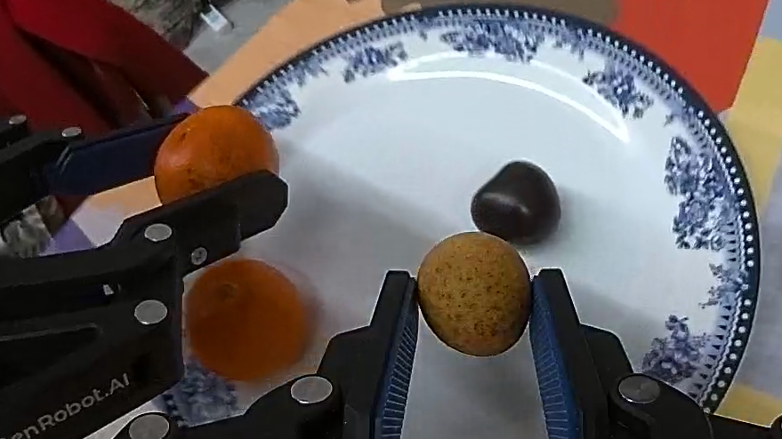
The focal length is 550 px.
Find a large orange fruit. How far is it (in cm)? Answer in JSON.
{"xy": [220, 142], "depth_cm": 15.1}
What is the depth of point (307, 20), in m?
0.287
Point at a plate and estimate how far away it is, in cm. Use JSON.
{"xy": [392, 118], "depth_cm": 22.6}
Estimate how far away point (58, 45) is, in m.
0.355
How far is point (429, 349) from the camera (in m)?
0.162
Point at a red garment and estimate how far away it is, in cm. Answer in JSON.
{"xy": [31, 43], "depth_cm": 33.8}
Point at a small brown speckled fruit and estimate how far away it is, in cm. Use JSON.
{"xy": [471, 283], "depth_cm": 11.4}
